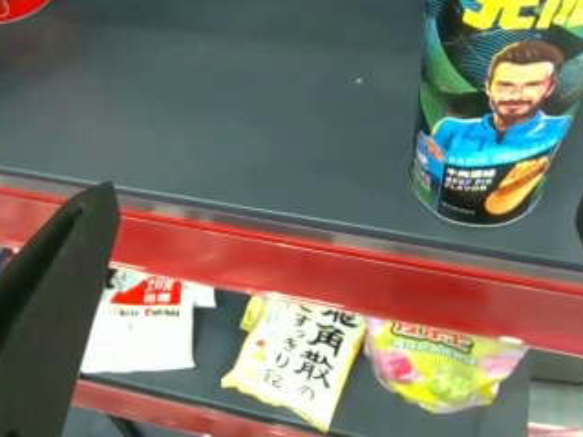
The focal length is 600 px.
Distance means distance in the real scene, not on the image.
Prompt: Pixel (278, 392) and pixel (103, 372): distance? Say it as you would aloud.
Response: Twenty-two centimetres.

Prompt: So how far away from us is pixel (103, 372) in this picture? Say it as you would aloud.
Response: Seventy-three centimetres.

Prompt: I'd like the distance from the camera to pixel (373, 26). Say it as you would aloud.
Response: Forty centimetres.

